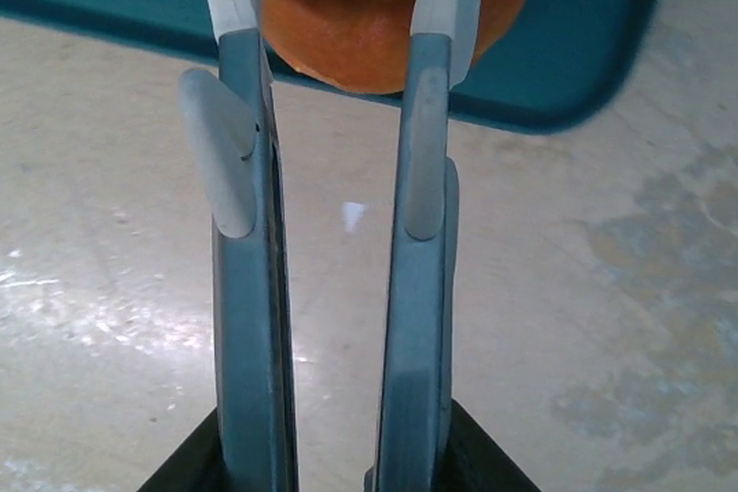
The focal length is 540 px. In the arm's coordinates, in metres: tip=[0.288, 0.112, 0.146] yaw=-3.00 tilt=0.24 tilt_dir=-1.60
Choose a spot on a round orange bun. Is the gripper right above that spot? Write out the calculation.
Round orange bun: pixel (342, 13)
Where the gripper would land: (337, 426)
Gap right in the picture ≈ 0.004 m
Gap up in the picture ≈ 0.077 m
Picture right, in the arm's axes = (cos(yaw), sin(yaw)) = (cos(-3.00), sin(-3.00)) = (-0.990, -0.141)
Picture up, in the arm's axes = (-sin(yaw), cos(yaw)) = (0.141, -0.990)
Move = gap right × picture right + gap up × picture up = 0.004 × (-0.990, -0.141) + 0.077 × (0.141, -0.990) = (0.007, -0.077) m
Goal = tip + move = (0.288, 0.112) + (0.007, -0.077) = (0.295, 0.035) m
Distance to move = √(0.007² + (-0.077)²) = 0.077 m
Lined up (within 0.02 m)? 0.077 ≥ 0.02, so no
